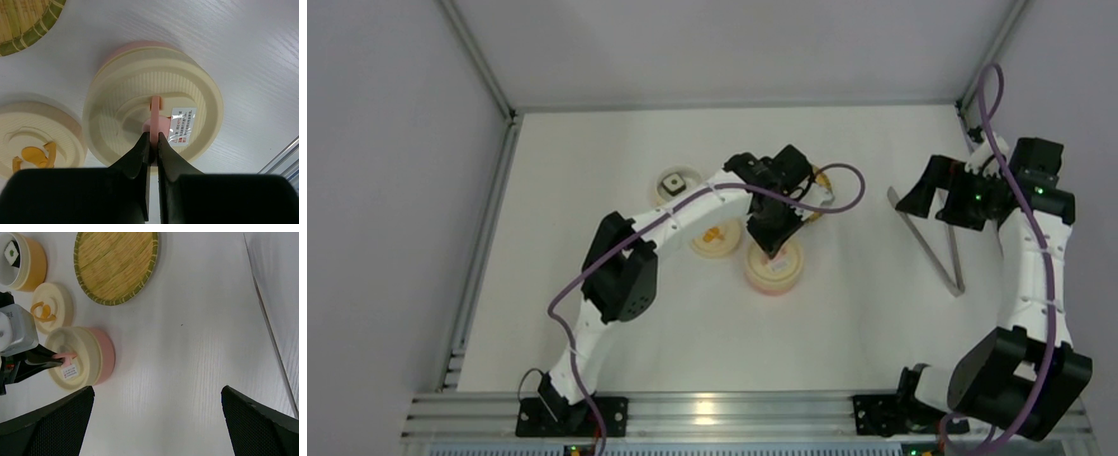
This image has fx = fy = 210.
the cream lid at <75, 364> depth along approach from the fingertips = 14.6 centimeters
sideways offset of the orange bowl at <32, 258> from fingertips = 26.0 centimeters left
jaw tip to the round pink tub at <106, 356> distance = 25.1 centimeters
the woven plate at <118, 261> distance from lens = 37.0 centimeters
